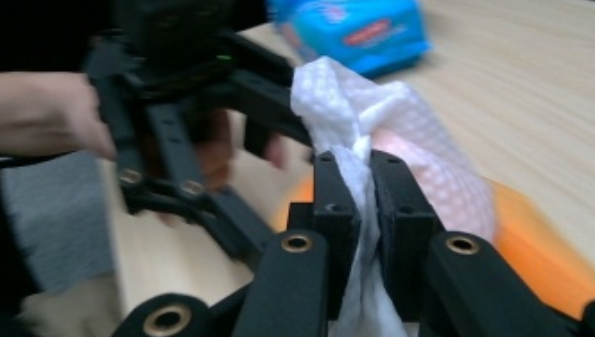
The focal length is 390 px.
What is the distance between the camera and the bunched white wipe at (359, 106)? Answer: about 13.6 cm
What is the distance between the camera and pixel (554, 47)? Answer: about 39.4 cm
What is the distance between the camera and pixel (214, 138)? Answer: about 22.0 cm
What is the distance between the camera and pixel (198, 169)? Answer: about 14.9 cm
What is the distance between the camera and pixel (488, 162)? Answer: about 28.9 cm
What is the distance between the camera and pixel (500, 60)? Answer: about 39.0 cm
